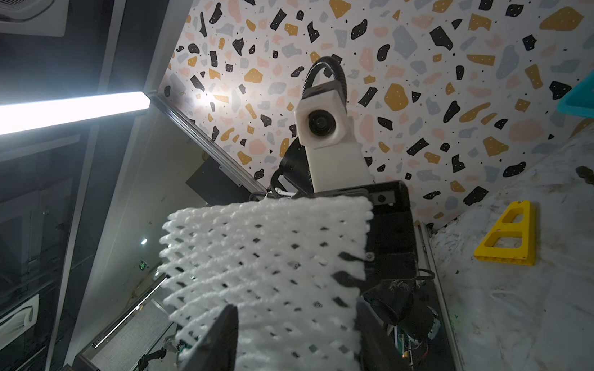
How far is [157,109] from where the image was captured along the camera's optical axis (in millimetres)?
842

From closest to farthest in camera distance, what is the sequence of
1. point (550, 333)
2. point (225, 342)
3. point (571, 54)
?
point (225, 342), point (550, 333), point (571, 54)

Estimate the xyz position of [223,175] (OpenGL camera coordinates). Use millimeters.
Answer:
(-299, 37, -974)

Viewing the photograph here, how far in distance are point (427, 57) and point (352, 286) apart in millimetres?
650

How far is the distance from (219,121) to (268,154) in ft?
0.647

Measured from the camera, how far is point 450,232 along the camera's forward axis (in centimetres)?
59.4

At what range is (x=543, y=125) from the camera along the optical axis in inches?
21.57

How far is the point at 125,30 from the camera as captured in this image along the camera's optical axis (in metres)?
1.829

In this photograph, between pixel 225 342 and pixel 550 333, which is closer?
pixel 225 342

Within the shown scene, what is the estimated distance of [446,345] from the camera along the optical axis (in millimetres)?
413

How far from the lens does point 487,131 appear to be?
0.587 metres

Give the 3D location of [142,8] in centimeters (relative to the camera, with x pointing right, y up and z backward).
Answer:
(-120.5, 128.3, -183.1)

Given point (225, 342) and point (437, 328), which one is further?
point (437, 328)

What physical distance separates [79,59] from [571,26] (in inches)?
101.10

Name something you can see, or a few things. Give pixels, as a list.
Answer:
- net (272, 263)

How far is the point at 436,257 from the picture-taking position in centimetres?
58.1

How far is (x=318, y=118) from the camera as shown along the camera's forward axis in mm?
166

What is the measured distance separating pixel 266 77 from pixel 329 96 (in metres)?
0.621
